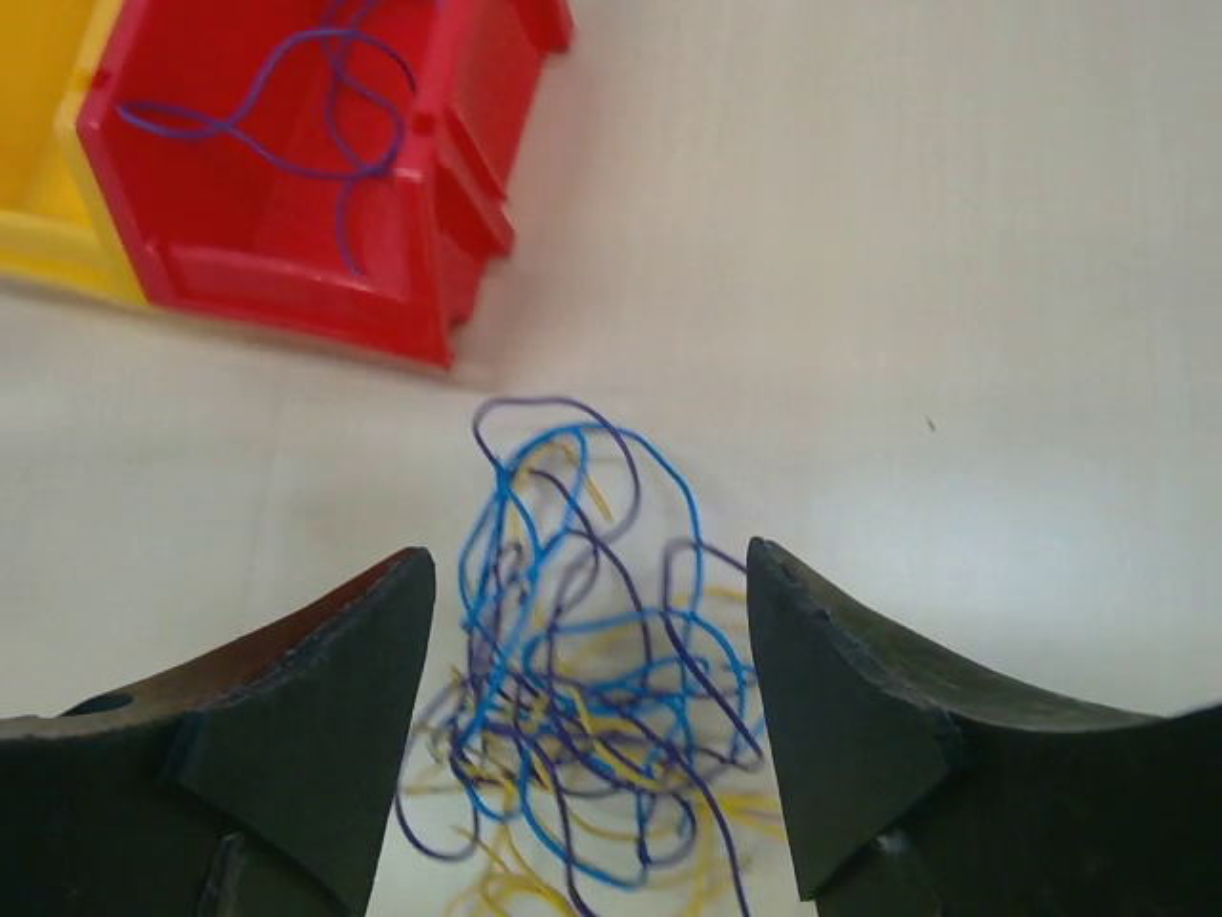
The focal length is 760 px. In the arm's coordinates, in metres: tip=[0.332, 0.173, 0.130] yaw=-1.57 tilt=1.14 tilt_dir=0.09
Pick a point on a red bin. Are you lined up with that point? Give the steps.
Red bin: pixel (201, 249)
Spot straight below the gripper: (663, 602)
Offset right in the image ≈ -0.147 m
Offset up in the image ≈ 0.115 m
Image right, in the arm's axes = (cos(yaw), sin(yaw)) = (cos(-1.57), sin(-1.57)) = (0.001, -1.000)
Image up, in the arm's axes = (-sin(yaw), cos(yaw)) = (1.000, 0.001)
Move = offset right × image right + offset up × image up = -0.147 × (0.001, -1.000) + 0.115 × (1.000, 0.001) = (0.115, 0.147) m
New position = tip + move = (0.332, 0.173) + (0.115, 0.147) = (0.447, 0.320) m
Distance to move = √(0.115² + 0.147²) = 0.187 m
Lined up (within 0.02 m)? 0.187 ≥ 0.02, so no
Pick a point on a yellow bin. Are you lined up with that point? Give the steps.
Yellow bin: pixel (58, 228)
Spot straight below the gripper: (663, 602)
Offset right in the image ≈ -0.207 m
Offset up in the image ≈ 0.131 m
Image right, in the arm's axes = (cos(yaw), sin(yaw)) = (cos(-1.57), sin(-1.57)) = (0.001, -1.000)
Image up, in the arm's axes = (-sin(yaw), cos(yaw)) = (1.000, 0.001)
Move = offset right × image right + offset up × image up = -0.207 × (0.001, -1.000) + 0.131 × (1.000, 0.001) = (0.131, 0.207) m
New position = tip + move = (0.332, 0.173) + (0.131, 0.207) = (0.463, 0.380) m
Distance to move = √(0.131² + 0.207²) = 0.245 m
Lined up (within 0.02 m)? 0.245 ≥ 0.02, so no
